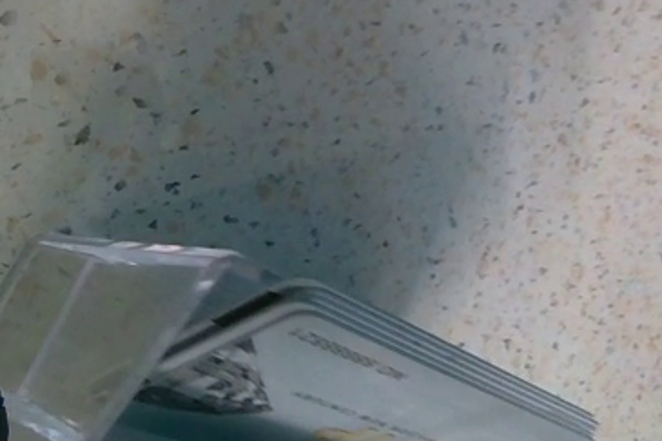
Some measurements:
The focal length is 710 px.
Is the separation between the credit cards @ (370, 412) and the tool tip below 2 inches?
yes

